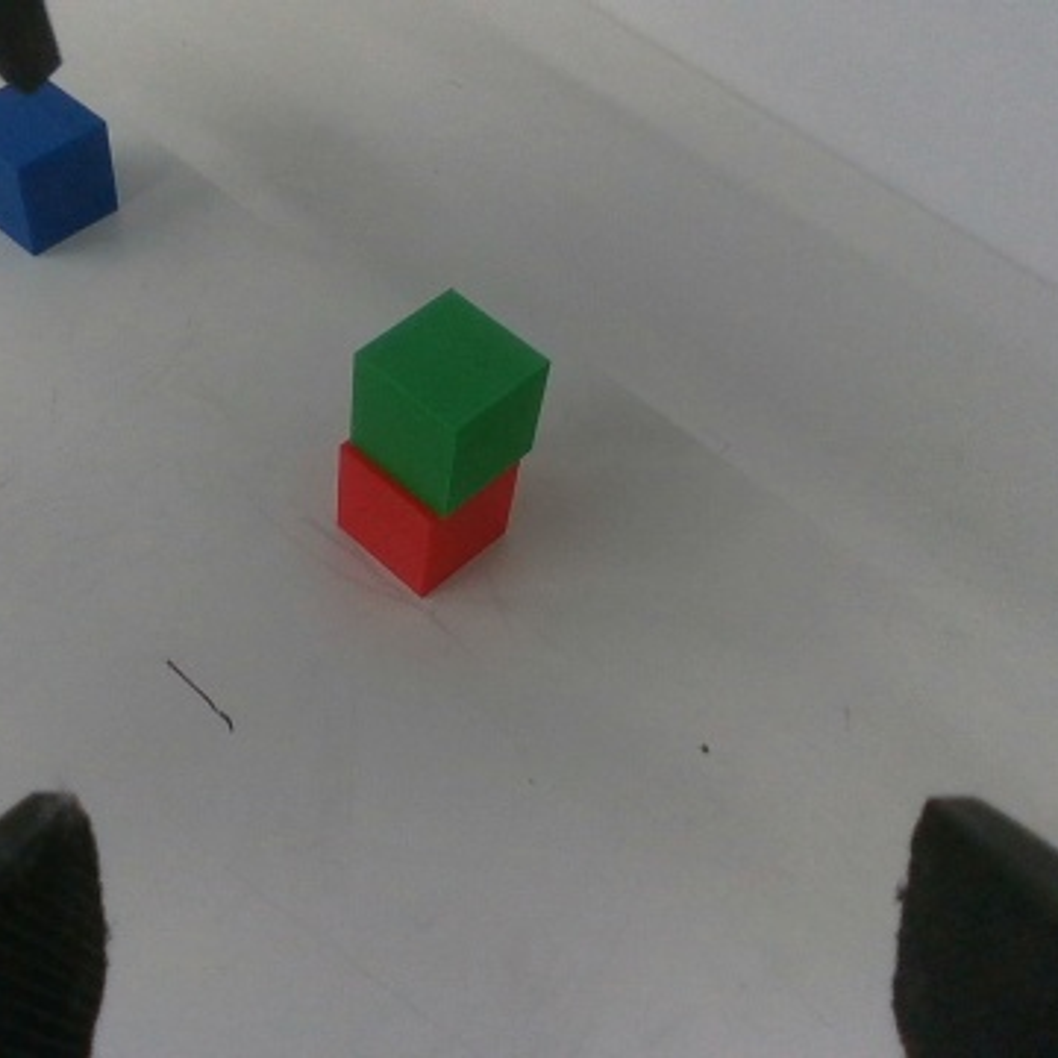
For a two-finger grasp, how wide is the green cube seen at 448,371 in centimetres? Roughly is fine. Reply in plain English.
Answer: Looks like 7 centimetres.
Estimate how far from the lens the green cube seen at 448,371 is. (in centimetres) Roughly is fine. Reply in plain English.
Answer: That's 46 centimetres.
I'm wondering how far the blue cube seen at 30,136 is from the green cube seen at 448,371. (in centimetres) Roughly is fine. Reply in plain English.
Answer: They're about 25 centimetres apart.
